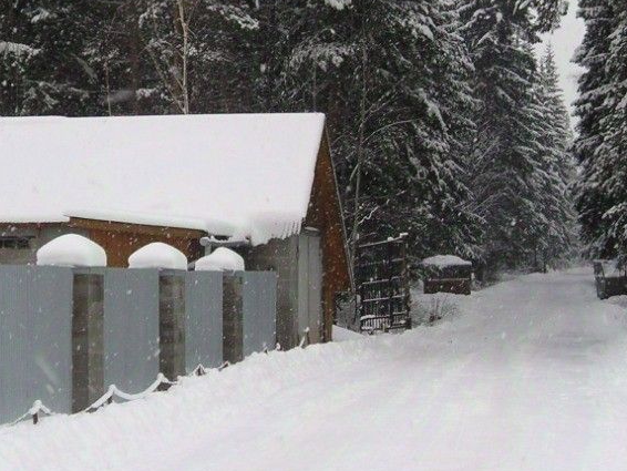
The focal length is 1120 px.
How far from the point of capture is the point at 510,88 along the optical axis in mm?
59212

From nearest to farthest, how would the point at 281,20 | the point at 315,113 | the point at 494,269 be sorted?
the point at 315,113
the point at 281,20
the point at 494,269

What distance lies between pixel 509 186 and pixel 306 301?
1479 inches

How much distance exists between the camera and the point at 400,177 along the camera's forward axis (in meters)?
34.6

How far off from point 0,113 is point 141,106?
490 cm

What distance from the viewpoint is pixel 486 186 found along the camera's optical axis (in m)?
63.5

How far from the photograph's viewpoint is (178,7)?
109ft

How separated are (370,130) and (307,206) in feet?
31.3

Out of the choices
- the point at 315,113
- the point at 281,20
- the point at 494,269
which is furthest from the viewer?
the point at 494,269

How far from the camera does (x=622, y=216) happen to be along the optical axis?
27329 millimetres

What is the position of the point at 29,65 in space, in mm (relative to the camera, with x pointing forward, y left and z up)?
(38146, 9576, 5735)

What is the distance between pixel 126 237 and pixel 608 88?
1200 cm

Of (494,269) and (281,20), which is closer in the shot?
(281,20)

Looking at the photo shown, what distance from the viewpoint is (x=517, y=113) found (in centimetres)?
6026

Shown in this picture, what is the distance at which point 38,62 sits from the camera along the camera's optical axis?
38635 millimetres

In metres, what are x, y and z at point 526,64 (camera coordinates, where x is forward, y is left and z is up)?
(59.52, -11.51, 9.20)

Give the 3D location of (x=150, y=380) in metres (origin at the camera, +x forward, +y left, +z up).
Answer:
(16.74, 2.42, -2.15)

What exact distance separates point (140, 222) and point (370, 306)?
53.9 ft

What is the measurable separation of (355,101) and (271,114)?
5.74m

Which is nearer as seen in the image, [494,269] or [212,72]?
[212,72]

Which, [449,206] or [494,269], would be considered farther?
[494,269]

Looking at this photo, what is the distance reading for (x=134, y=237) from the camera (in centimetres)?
2385

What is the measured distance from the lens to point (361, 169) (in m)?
34.2
